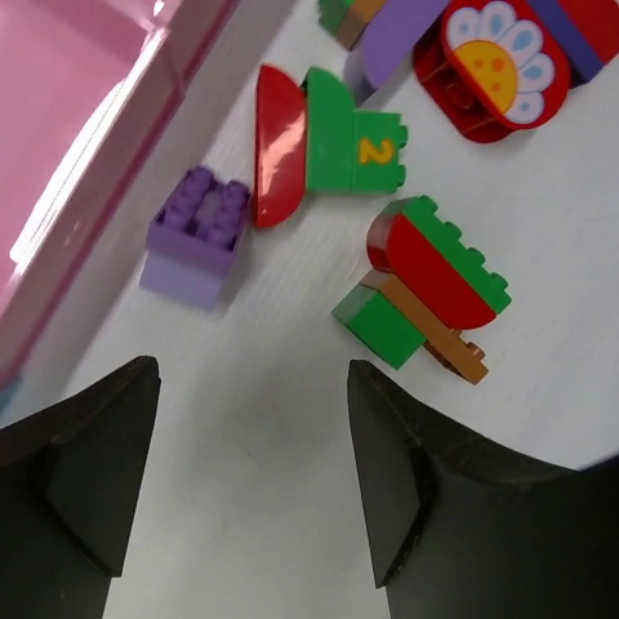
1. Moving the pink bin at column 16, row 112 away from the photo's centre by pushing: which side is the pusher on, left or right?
right
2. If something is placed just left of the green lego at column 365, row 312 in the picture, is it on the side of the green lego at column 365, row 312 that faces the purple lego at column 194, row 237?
yes
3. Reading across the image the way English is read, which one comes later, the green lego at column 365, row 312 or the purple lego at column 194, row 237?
the green lego
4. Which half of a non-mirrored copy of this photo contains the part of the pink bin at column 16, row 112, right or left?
left
